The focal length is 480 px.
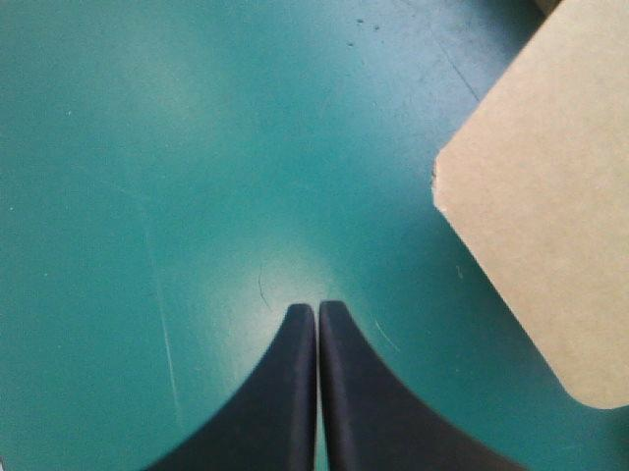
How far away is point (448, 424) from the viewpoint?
2.71 inches

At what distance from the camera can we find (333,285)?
27.8 centimetres

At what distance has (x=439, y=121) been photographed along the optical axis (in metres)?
0.262

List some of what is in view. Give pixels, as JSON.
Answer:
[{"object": "brown board", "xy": [541, 217]}]

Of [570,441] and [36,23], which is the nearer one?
[570,441]

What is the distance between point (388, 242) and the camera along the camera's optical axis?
10.62 inches

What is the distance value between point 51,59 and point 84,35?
30mm

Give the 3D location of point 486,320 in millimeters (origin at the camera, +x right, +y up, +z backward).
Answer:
(92, -57, -256)

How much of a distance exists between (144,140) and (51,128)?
0.243ft

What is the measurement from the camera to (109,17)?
321 millimetres

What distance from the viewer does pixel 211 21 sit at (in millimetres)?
298

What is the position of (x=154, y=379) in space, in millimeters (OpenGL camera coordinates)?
(-99, -107, -311)

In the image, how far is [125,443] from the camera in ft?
1.044

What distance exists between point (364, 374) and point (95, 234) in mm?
283

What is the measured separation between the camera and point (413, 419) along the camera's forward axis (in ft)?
0.228

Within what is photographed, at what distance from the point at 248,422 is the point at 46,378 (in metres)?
0.326
